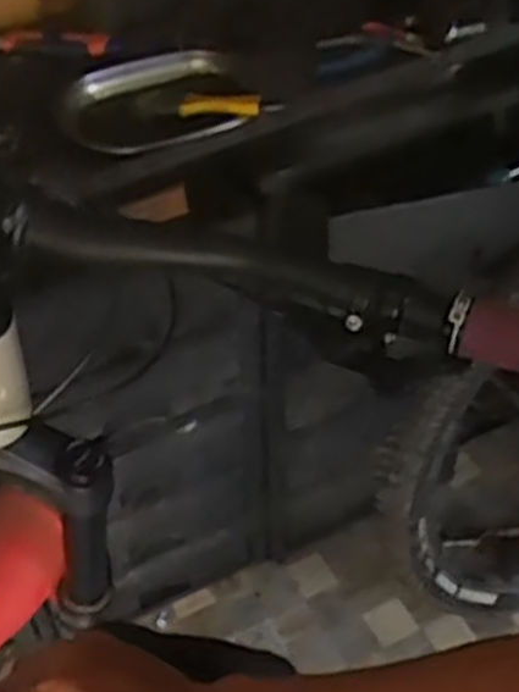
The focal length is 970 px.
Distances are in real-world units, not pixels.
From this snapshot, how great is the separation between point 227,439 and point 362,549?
377mm

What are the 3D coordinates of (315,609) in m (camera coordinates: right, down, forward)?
(0.092, 0.437, 1.610)

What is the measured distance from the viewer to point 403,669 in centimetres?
45.7

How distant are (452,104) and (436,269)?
0.204 metres

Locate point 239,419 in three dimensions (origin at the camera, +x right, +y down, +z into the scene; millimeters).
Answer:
(-28, 103, 1353)

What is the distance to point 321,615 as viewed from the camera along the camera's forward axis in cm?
160.3

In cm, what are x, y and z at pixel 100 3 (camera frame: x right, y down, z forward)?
(-18.4, -39.7, 111.7)

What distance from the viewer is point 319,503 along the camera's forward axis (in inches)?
62.20

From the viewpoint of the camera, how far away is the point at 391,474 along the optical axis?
1.221m

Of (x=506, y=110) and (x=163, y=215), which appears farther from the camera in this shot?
(x=506, y=110)

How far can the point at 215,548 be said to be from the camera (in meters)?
1.553

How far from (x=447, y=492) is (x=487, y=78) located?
2.569ft

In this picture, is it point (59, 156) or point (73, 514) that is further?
point (59, 156)

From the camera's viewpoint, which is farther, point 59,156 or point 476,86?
point 476,86

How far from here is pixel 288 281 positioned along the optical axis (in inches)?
21.14

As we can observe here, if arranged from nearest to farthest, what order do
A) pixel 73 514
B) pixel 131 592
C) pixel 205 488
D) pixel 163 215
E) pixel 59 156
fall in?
pixel 73 514
pixel 59 156
pixel 163 215
pixel 205 488
pixel 131 592

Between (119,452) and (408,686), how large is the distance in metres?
0.861

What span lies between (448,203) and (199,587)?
2.651 feet

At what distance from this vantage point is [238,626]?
1.586 m

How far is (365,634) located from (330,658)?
6.9 cm

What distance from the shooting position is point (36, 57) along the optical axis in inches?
42.17

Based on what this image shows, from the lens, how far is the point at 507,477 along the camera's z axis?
1.693 m

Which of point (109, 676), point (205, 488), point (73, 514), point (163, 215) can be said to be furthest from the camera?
point (205, 488)
